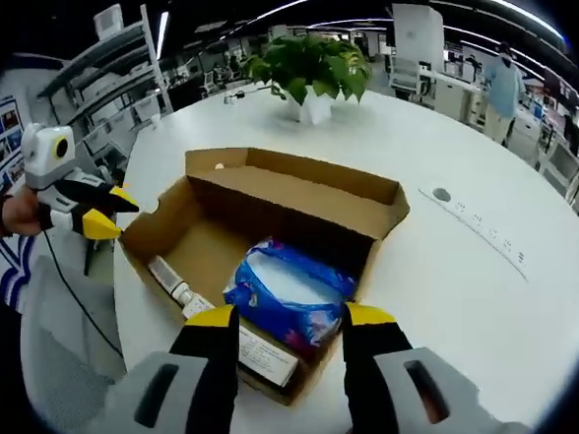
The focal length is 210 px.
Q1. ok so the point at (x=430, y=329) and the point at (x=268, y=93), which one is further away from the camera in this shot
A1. My answer is the point at (x=268, y=93).

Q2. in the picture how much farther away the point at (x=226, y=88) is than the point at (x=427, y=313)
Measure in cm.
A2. That's about 419.7cm.

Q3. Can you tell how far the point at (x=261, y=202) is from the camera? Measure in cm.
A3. Looks like 23.5cm.

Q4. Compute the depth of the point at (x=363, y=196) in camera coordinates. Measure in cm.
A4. I'd estimate 31.1cm.

